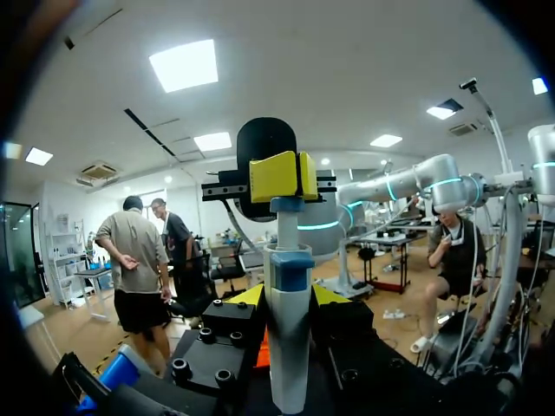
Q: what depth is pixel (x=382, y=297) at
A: Approximately 6.5ft.
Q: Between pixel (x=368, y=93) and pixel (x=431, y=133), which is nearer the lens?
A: Pixel (x=368, y=93).
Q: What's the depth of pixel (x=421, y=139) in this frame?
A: Approximately 11.3ft.
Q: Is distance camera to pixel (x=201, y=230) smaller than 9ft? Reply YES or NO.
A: NO.
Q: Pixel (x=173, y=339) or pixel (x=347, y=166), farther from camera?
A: Pixel (x=347, y=166).
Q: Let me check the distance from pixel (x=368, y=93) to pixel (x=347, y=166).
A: Approximately 12.7ft.
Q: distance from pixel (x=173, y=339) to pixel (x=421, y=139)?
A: Approximately 20.0ft.
